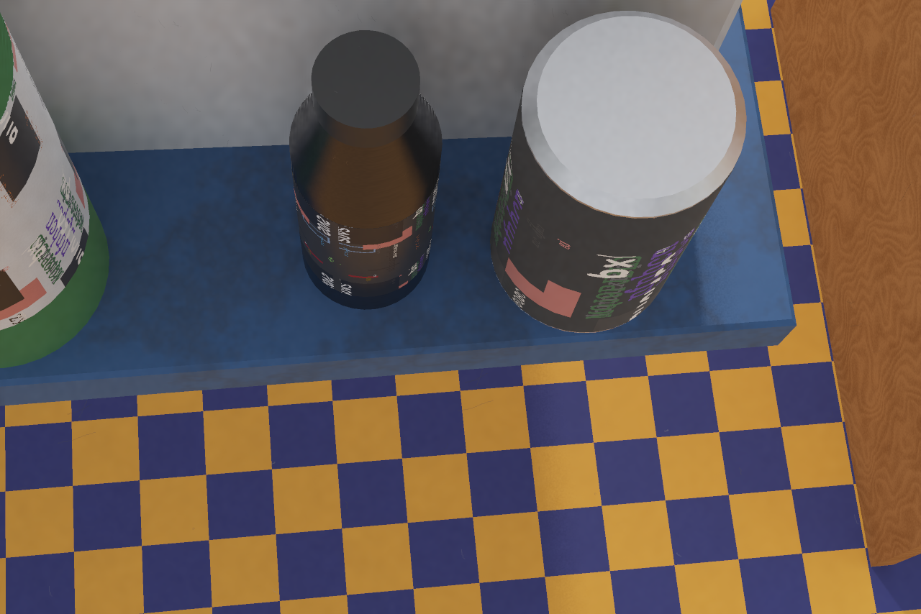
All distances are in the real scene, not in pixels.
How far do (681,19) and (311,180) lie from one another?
13.3 centimetres

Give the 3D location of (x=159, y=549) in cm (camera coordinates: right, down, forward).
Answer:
(-25.5, 20.6, 124.3)

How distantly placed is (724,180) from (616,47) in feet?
0.17

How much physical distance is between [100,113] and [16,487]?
816 millimetres

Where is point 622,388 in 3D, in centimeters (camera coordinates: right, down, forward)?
(14.5, 7.3, 131.2)

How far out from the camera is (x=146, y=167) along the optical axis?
538 millimetres

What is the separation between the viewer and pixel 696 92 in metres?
0.42

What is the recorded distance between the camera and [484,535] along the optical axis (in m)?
1.26

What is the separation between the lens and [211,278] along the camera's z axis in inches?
20.74

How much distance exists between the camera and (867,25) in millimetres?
1191

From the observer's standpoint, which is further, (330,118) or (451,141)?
(451,141)

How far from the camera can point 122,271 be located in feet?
1.72

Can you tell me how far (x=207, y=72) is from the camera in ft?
1.59

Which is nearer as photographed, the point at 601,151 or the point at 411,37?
the point at 601,151

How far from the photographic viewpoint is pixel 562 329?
0.52 m

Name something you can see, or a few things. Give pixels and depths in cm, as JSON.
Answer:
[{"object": "can", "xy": [612, 167], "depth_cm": 41.6}]

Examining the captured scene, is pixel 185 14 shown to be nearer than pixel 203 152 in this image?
Yes

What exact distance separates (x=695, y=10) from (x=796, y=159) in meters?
0.96
